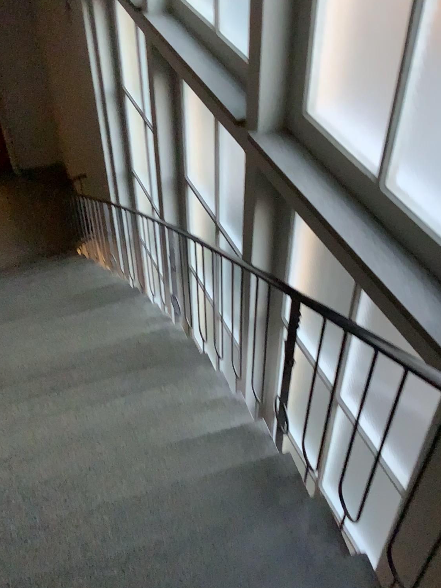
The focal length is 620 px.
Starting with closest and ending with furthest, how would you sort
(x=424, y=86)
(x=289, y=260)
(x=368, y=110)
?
1. (x=424, y=86)
2. (x=368, y=110)
3. (x=289, y=260)

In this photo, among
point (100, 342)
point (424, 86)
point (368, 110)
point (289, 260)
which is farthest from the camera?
point (100, 342)

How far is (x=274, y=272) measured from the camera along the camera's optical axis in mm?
3377

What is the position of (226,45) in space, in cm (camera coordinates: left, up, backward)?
(-4, 140, -355)

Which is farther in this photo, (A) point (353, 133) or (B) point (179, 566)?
(A) point (353, 133)

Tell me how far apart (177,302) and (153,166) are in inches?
42.1

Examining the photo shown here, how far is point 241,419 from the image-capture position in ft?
10.4

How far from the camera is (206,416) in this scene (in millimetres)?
3263

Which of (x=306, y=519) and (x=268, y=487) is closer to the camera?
(x=306, y=519)

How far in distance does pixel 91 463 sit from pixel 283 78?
197cm

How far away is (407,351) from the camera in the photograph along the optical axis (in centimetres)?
217

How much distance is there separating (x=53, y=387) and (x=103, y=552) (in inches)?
73.8

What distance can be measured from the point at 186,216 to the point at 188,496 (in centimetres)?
252

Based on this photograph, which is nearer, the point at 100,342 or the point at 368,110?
the point at 368,110

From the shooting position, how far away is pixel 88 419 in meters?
3.43

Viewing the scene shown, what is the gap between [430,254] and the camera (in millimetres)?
2206

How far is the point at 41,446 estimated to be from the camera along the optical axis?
321cm

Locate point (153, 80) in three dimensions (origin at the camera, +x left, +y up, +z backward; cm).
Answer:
(47, 151, -448)

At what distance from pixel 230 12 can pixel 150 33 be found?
2.53 feet

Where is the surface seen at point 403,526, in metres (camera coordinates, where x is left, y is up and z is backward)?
(-0.68, -0.86, -2.29)

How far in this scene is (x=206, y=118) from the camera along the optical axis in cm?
467

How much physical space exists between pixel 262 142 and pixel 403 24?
1.00m

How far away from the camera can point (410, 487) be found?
85.8 inches
